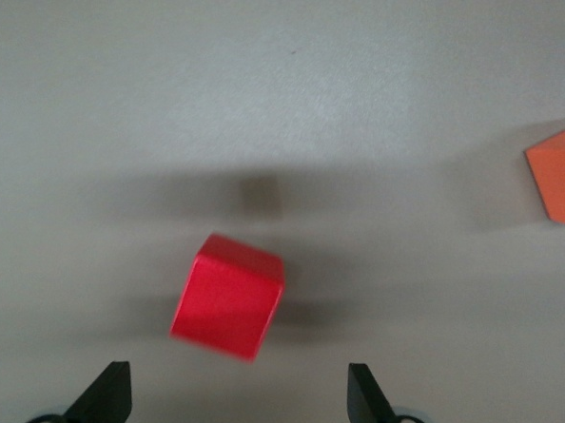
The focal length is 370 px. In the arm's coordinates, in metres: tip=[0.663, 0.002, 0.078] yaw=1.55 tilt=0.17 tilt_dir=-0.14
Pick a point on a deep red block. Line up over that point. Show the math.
Deep red block: pixel (234, 287)
Where the gripper would land: (246, 327)
Error right in the picture ≈ -0.005 m
Error up in the picture ≈ 0.023 m
Picture right, in the arm's axes = (cos(yaw), sin(yaw)) = (cos(1.55), sin(1.55)) = (0.021, 1.000)
Picture up, in the arm's axes = (-sin(yaw), cos(yaw)) = (-1.000, 0.021)
Move = error right * picture right + error up * picture up = -0.005 * (0.021, 1.000) + 0.023 * (-1.000, 0.021) = (-0.023, -0.005) m
Goal = tip + move = (0.663, 0.002) + (-0.023, -0.005) = (0.640, -0.003) m
Distance to move = sqrt((-0.023)^2 + (-0.005)^2) = 0.024 m
Lined up before moving (within 0.02 m)? 0.024 >= 0.02, so no
